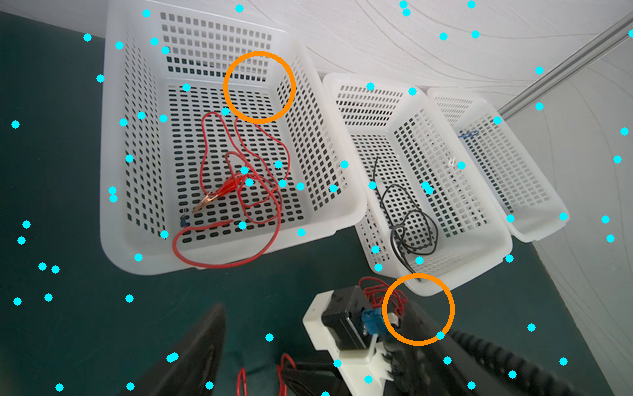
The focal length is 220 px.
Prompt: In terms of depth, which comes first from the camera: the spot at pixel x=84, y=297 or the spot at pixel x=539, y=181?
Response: The spot at pixel x=84, y=297.

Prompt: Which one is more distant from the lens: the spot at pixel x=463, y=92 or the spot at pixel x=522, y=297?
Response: The spot at pixel x=463, y=92.

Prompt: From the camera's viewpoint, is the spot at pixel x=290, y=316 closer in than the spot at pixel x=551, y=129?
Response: Yes.

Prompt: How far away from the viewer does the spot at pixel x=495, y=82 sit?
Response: 23.1 inches.

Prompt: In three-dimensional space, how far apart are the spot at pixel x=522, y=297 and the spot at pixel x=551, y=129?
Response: 17.2 inches.

